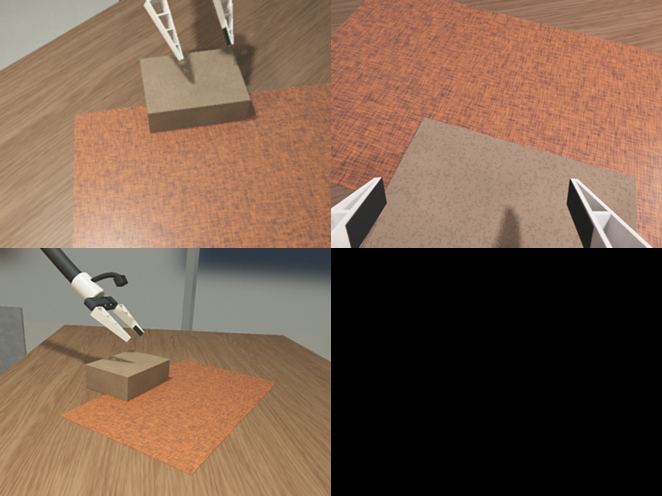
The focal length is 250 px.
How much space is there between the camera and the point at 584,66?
1.197ft

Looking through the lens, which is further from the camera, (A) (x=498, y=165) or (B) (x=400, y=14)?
(B) (x=400, y=14)

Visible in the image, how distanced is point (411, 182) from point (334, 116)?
0.17 meters

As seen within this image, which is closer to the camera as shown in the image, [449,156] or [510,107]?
[449,156]

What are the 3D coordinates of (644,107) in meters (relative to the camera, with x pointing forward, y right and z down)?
(0.333, 0.194, -0.021)

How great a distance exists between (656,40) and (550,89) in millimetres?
217

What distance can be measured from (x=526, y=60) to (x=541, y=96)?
0.07 m

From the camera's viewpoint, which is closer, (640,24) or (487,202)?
(487,202)

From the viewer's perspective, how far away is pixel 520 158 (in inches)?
8.36

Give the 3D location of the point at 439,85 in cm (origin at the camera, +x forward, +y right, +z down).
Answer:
(32.9, -7.4, -4.9)

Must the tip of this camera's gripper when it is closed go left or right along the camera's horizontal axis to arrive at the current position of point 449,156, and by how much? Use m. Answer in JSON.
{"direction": "left", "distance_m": 0.028}

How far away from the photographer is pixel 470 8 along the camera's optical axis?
416mm

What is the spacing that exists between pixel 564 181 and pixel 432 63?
0.24 meters

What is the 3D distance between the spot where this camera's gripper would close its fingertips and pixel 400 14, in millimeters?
365

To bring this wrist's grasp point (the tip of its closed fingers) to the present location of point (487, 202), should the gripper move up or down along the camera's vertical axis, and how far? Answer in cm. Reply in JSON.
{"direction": "down", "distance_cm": 2.5}

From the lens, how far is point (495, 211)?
0.19 metres

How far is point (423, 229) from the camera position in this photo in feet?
0.59

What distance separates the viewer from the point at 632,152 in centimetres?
29.7

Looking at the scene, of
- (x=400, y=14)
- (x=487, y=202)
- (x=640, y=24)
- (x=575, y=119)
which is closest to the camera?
(x=487, y=202)

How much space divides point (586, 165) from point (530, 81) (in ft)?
0.54

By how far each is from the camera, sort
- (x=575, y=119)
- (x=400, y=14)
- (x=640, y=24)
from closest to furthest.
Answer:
(x=575, y=119), (x=400, y=14), (x=640, y=24)

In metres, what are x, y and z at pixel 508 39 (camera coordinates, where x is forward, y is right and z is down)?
(0.384, 0.019, -0.128)

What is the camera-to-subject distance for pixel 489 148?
21.6 cm

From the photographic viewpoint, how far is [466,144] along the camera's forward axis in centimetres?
21.6

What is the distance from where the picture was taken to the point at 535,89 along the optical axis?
13.24 inches

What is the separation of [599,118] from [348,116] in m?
0.30

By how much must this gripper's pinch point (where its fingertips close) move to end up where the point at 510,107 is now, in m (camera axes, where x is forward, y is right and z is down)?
(0.188, 0.028, -0.055)
